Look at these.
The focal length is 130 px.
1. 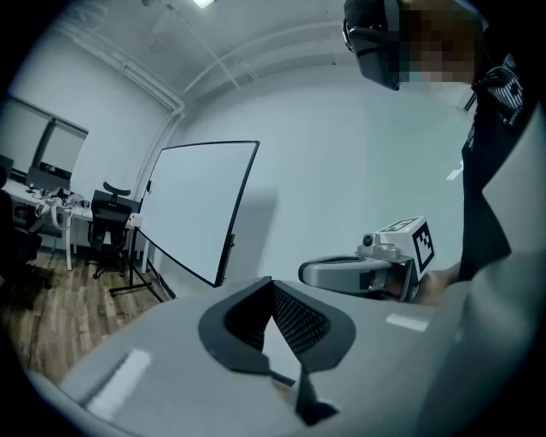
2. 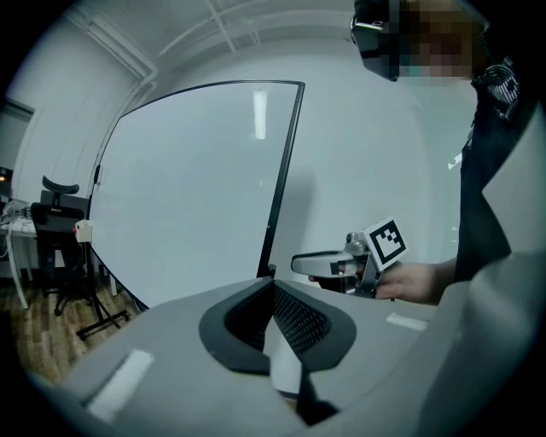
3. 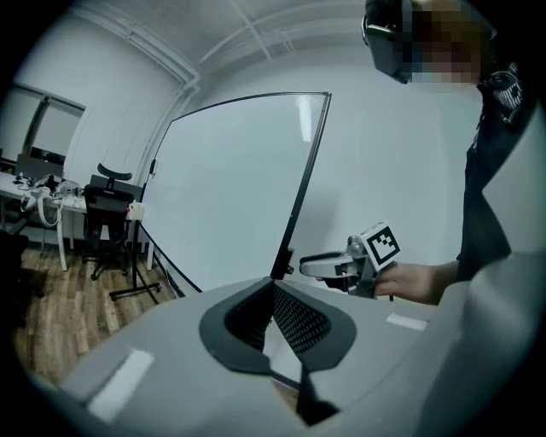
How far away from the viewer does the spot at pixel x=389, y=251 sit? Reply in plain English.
From the viewpoint of this photo, the spot at pixel x=389, y=251 is 16.9 cm away.

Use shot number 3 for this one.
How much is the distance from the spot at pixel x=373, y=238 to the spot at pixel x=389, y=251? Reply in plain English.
distance from the spot at pixel x=373, y=238 to the spot at pixel x=389, y=251 is roughly 3.8 cm

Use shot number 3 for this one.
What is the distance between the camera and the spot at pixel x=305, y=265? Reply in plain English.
By my estimate, the spot at pixel x=305, y=265 is 22.8 cm from the camera.

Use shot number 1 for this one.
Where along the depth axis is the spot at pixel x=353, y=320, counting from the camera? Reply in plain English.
The range from the camera to the spot at pixel x=353, y=320 is 4.8 cm.

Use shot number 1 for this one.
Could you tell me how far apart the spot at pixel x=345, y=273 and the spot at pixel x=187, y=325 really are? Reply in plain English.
The straight-line distance between the spot at pixel x=345, y=273 and the spot at pixel x=187, y=325 is 13.2 cm.

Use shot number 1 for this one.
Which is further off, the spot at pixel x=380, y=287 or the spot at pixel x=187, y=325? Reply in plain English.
Ranking the spot at pixel x=380, y=287 and the spot at pixel x=187, y=325 by depth, the farther comes out as the spot at pixel x=380, y=287.

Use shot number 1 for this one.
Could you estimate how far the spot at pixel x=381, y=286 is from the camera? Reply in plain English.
The spot at pixel x=381, y=286 is at a depth of 11.3 cm.

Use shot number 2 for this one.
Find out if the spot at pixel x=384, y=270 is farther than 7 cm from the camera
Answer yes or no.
yes

